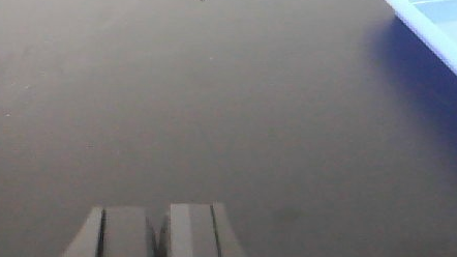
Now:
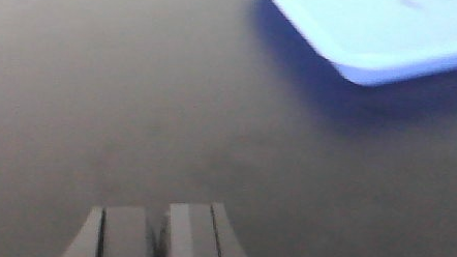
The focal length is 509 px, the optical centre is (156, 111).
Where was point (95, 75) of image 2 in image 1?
[198, 124]
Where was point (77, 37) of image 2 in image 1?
[170, 70]
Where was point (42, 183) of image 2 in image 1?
out of view
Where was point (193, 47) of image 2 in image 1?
[319, 94]
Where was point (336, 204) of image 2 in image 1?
out of view
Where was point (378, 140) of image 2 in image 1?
out of view
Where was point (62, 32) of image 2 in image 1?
[152, 61]
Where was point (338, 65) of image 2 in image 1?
out of view
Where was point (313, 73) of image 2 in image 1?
out of view
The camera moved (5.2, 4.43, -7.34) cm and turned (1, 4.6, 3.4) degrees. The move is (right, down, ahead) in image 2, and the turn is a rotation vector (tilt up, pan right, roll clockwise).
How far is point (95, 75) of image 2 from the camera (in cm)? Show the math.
Same point in image 1: (198, 124)
Lens distortion: small
Without the rotation = (198, 124) rotated by (-1, -4.6, -3.4) degrees = (158, 132)
Shift in x = 158 − 95 = 63 px
Pixels from centre = 158 − 156 = 2 px
Depth = (focal length × move right − pixels from centre × move ahead) / shift = (509 × 5.2 − 2 × (-7.34)) / 63 = (2646.8 − (-14.68)) / 63 = 2661.48 / 63 = 42.2 cm
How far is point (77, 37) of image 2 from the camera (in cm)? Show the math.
Same point in image 1: (170, 70)
Lens distortion: small
Without the rotation = (170, 70) rotated by (-1, -4.6, -3.4) degrees = (127, 79)
Shift in x = 127 − 77 = 50 px
Pixels from centre = 127 − 156 = -29 px
Depth = (focal length × move right − pixels from centre × move ahead) / shift = (509 × 5.2 − (-29) × (-7.34)) / 50 = (2646.8 − 212.86) / 50 = 2433.94 / 50 = 48.7 cm
